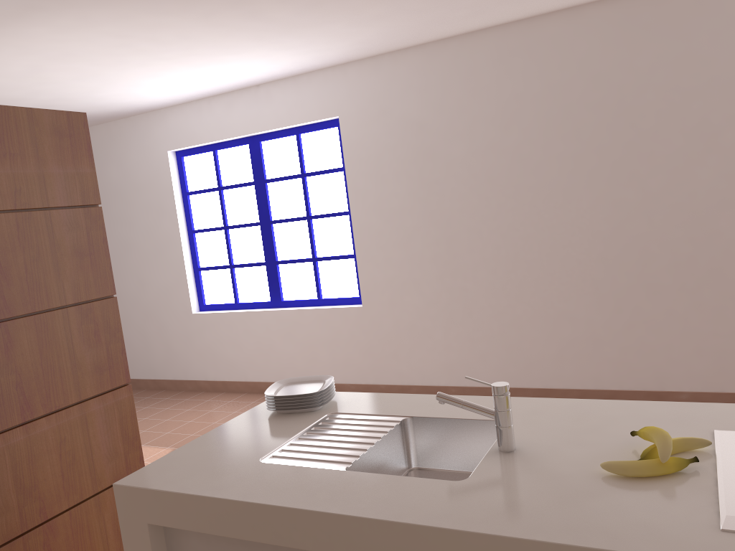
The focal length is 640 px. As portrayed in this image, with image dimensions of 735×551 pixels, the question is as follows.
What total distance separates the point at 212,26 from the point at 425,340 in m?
2.53

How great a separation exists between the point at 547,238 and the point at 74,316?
9.35 feet

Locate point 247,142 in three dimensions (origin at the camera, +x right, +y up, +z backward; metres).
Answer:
(-0.98, 1.09, -5.22)

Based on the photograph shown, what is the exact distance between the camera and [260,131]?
503cm

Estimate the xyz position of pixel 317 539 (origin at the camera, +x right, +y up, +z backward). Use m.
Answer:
(-0.11, -0.59, -1.42)

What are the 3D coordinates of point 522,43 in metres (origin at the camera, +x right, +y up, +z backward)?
(0.98, 1.47, -4.03)

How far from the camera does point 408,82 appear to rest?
4.41 metres

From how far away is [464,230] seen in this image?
439 centimetres

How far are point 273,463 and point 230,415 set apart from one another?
3.31m

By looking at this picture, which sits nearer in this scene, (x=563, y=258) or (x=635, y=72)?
(x=635, y=72)

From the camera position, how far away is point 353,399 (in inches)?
86.5

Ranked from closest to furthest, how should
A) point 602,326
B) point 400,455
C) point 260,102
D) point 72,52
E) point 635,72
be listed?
point 400,455 → point 72,52 → point 635,72 → point 602,326 → point 260,102

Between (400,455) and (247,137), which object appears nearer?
(400,455)

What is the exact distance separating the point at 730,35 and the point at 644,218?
1090 millimetres

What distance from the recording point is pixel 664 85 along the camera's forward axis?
12.2ft

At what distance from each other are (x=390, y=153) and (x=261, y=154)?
3.94 ft

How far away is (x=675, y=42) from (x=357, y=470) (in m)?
3.23

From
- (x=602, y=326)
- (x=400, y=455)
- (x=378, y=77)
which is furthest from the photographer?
(x=378, y=77)

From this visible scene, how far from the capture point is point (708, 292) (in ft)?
12.3

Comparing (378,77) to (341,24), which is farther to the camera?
(378,77)

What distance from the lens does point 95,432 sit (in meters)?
2.68

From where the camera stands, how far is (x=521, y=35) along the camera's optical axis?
158 inches

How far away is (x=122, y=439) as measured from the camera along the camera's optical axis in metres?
2.80
